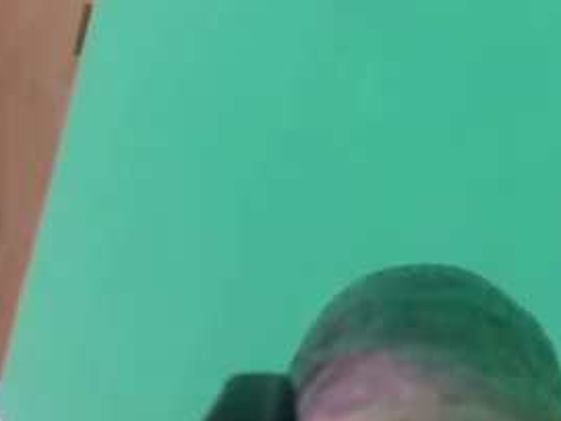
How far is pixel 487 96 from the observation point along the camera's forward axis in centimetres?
45.8

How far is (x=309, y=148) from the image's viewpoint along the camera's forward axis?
545 mm

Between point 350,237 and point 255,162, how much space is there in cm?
8.5

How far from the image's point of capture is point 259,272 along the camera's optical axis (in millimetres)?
557

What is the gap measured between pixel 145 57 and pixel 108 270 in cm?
11.7

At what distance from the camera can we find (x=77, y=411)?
0.666m

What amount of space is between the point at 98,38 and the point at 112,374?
208 millimetres

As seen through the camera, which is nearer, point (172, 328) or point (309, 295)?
point (309, 295)

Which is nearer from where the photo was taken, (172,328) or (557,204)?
(557,204)

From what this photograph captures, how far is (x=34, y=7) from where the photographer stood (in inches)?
87.51

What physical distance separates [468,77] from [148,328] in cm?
23.4

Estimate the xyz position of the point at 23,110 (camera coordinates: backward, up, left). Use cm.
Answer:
(-216.0, 17.0, 42.9)

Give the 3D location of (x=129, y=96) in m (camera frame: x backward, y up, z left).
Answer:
(-0.695, 0.063, 0.083)

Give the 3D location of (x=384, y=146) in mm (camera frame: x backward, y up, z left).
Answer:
(-503, 26, -42)

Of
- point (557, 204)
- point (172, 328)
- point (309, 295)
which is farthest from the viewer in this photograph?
point (172, 328)

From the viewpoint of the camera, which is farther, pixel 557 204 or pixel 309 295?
pixel 309 295

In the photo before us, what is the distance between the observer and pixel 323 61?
0.548m

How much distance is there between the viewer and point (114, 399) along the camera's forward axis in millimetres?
637

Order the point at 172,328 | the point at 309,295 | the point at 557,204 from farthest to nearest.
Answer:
the point at 172,328, the point at 309,295, the point at 557,204

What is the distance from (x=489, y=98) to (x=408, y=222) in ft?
0.194

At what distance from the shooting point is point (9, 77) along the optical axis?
7.372 ft

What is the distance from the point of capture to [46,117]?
2078 mm

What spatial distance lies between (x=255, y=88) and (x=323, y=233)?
9.9 centimetres
